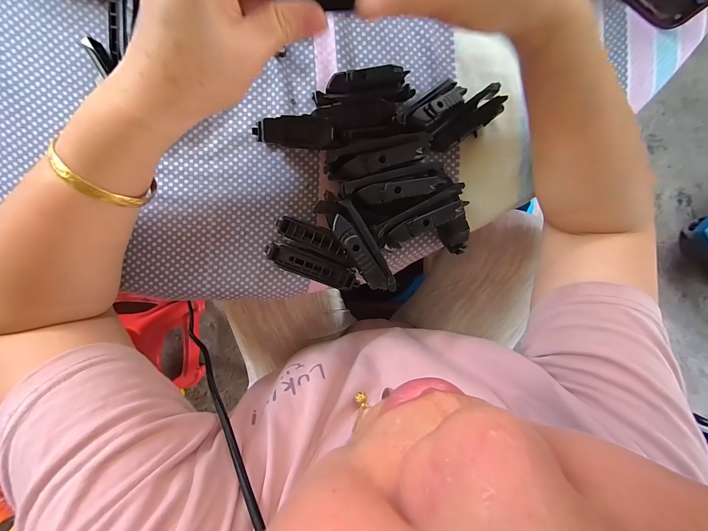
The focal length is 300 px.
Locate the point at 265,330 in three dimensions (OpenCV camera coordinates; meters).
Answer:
(-0.105, 0.076, 0.354)

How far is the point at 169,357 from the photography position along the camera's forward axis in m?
1.05

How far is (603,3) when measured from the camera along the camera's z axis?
267 mm

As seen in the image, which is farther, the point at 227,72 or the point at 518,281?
the point at 518,281

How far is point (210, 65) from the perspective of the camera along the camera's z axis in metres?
0.15

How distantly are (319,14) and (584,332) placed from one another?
0.916ft

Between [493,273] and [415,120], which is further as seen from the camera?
[493,273]

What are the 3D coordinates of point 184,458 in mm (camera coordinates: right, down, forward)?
(-106, 121, 187)

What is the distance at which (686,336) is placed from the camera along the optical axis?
4.299 ft

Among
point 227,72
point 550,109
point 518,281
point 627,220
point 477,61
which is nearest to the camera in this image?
point 227,72

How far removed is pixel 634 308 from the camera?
226 mm

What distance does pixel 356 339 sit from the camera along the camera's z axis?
0.35 m

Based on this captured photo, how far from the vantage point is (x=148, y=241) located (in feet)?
0.83

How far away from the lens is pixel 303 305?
35.8cm

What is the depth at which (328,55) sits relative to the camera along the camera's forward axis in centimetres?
24.8

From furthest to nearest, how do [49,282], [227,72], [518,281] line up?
[518,281]
[49,282]
[227,72]

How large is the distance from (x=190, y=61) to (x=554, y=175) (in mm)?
266

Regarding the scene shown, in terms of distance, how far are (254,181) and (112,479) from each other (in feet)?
0.71

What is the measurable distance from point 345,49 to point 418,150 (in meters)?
0.11

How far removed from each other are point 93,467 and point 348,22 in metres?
0.35

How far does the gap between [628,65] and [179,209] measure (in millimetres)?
421

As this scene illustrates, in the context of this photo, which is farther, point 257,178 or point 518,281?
point 518,281

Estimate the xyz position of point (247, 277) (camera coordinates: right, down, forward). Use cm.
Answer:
(-9.4, 1.1, 26.3)
